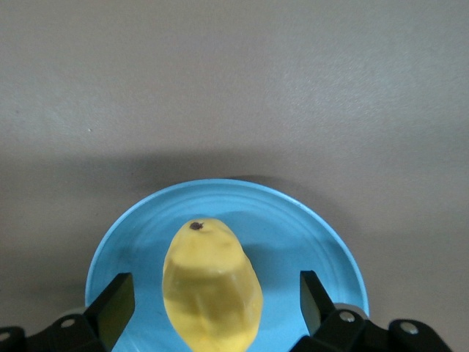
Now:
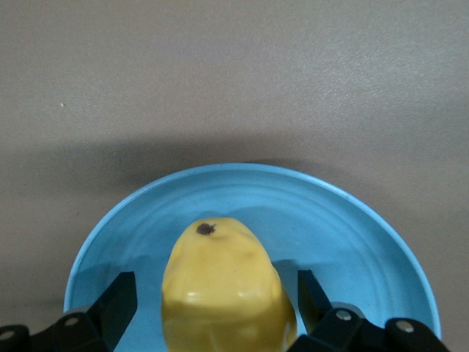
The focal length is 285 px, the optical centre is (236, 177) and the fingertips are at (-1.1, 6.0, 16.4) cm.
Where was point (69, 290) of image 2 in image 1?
[91, 273]
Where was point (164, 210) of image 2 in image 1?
[166, 212]
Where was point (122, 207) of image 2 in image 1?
[134, 210]
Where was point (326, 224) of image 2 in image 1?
[288, 225]
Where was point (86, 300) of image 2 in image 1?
[102, 283]
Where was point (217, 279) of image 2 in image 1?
[204, 261]
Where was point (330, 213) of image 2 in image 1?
[291, 216]
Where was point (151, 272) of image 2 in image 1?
[155, 258]
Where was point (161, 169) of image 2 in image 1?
[164, 181]
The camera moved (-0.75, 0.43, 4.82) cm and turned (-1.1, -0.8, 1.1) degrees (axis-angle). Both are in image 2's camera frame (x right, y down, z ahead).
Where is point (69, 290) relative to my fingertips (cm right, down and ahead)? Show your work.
Match in image 1: (91, 273)
Lens distortion: small
With the camera's turn undone = (91, 273) rotated by (1.1, 0.8, -1.1) degrees = (99, 269)
Shift in x = 99 - 69 = 30 px
Pixels from centre = 99 - 236 = -137 px
Depth = (focal length * move right - pixels from centre * move ahead) / shift = (285 * (-0.75) - (-137) * 4.82) / 30 = (-213.75 - (-660.34)) / 30 = 446.59 / 30 = 14.9 cm
Right of the camera = (x - centre x) * depth / focal length = (69 - 236) * 14.9 / 285 = -8.7 cm
Down from the camera = (y - centre y) * depth / focal length = (290 - 177) * 14.9 / 285 = 5.9 cm
From the fingertips = (right, down, depth) - fingertips = (-8.7, 5.9, 14.9) - (-1.1, 6.0, 16.4) = (-7.6, -0.1, -1.5) cm
Between the fingers? no
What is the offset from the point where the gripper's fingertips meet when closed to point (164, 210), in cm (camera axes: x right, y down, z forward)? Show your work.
Match in image 1: (166, 212)
Lens distortion: small
With the camera's turn undone = (166, 212) rotated by (1.1, 0.8, -1.1) degrees = (171, 208)
Shift in x = 171 - 164 = 7 px, too small to triangulate
Depth: about 15.4 cm
Right of the camera = (x - centre x) * depth / focal length = (164 - 236) * 15.4 / 285 = -3.9 cm
Down from the camera = (y - centre y) * depth / focal length = (210 - 177) * 15.4 / 285 = 1.8 cm
From the fingertips = (right, down, depth) - fingertips = (-3.9, 1.8, 15.4) - (-1.1, 6.0, 16.4) = (-2.8, -4.2, -1.0) cm
Between the fingers? no
